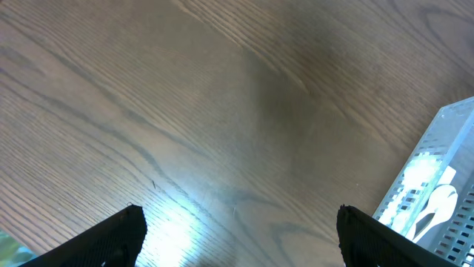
| fingertip-to-white spoon at [445, 211] distance (centimeters) | 44 |
